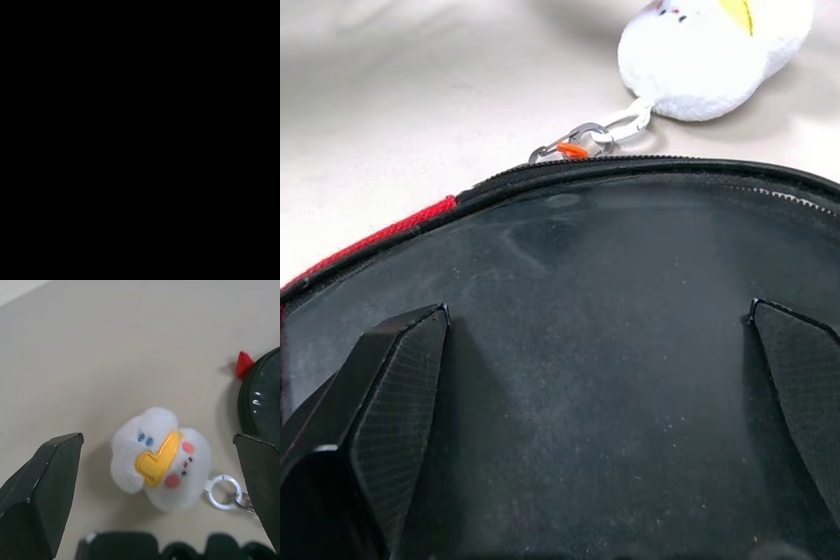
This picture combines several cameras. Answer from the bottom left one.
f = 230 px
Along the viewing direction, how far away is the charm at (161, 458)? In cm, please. 13.2 centimetres
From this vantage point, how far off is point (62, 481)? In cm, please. 7.8 centimetres
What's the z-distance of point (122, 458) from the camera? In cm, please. 13.6 centimetres
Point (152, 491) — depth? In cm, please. 13.7 centimetres
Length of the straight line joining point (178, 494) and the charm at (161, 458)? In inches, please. 1.0 inches
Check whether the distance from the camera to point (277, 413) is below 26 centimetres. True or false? True
